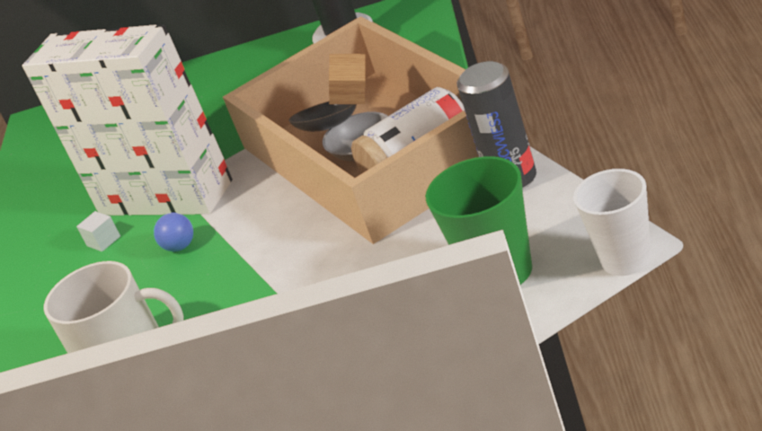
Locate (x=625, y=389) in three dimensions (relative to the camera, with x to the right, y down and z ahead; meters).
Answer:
(0.434, 0.308, 2.476)

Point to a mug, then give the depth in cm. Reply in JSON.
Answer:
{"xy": [94, 297], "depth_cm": 142.1}

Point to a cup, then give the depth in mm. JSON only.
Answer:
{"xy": [619, 227], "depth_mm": 1250}

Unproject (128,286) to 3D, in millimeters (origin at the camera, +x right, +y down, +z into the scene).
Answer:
(-244, 69, 1353)

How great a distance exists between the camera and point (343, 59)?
61.57 inches

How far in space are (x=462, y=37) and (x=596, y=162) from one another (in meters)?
1.18

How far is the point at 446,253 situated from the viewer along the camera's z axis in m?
0.82

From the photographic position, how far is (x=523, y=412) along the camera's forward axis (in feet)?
2.88

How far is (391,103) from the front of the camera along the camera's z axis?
165.4 cm

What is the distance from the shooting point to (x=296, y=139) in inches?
59.47

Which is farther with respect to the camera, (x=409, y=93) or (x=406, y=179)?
(x=409, y=93)

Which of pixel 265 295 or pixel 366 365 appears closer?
pixel 366 365

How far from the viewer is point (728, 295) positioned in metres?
2.59

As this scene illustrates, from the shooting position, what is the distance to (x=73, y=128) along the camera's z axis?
5.152ft

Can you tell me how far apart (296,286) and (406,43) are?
34.5 cm

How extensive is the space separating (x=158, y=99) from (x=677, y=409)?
1.26 m

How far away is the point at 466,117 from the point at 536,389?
58.1 cm

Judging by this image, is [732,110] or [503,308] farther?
[732,110]

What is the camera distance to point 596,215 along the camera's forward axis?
124.5 cm
